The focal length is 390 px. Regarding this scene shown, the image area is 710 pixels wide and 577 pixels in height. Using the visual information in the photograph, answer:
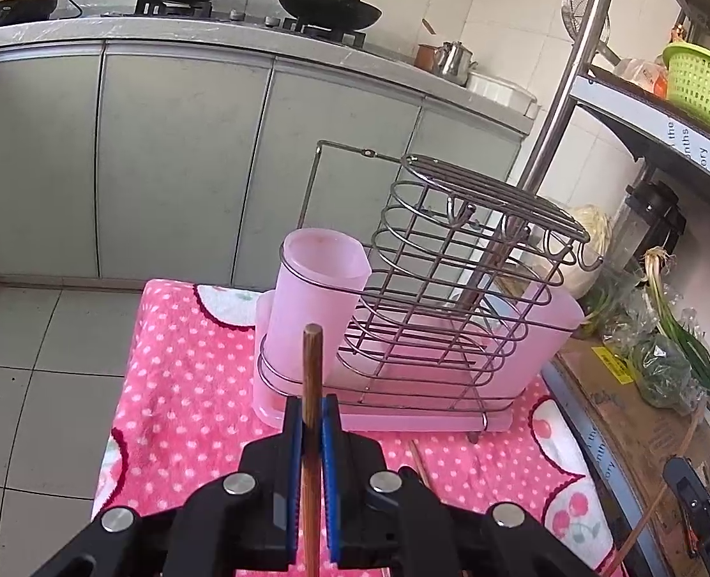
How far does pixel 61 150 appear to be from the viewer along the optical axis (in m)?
0.71

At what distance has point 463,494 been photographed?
1.073 feet

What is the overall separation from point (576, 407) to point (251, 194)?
2.827 ft

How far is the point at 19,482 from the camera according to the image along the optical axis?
497mm

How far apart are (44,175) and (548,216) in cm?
104.5

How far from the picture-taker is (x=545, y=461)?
388mm

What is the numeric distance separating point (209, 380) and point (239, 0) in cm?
133.6

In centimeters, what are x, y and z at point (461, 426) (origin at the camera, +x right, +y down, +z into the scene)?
(10.7, 13.3, 35.9)

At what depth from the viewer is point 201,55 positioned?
711mm

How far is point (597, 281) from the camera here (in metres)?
0.60

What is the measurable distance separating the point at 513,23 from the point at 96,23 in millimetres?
1280

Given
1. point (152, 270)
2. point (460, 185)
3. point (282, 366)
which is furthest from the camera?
point (152, 270)

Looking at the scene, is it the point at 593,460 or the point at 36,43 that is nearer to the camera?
the point at 593,460

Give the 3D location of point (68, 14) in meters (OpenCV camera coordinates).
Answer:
(-0.885, -0.921, 0.782)

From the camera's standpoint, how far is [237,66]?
75.6 centimetres

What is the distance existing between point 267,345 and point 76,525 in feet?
2.06

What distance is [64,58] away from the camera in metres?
0.58

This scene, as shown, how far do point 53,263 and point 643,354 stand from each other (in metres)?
1.39

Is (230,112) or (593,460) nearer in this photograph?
(593,460)

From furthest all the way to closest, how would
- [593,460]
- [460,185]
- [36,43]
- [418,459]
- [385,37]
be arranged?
[385,37] → [36,43] → [593,460] → [418,459] → [460,185]

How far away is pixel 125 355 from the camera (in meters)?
0.87

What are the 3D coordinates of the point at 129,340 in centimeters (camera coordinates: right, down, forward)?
(-59.0, 13.3, 90.5)

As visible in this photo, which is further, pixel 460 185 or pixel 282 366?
pixel 282 366
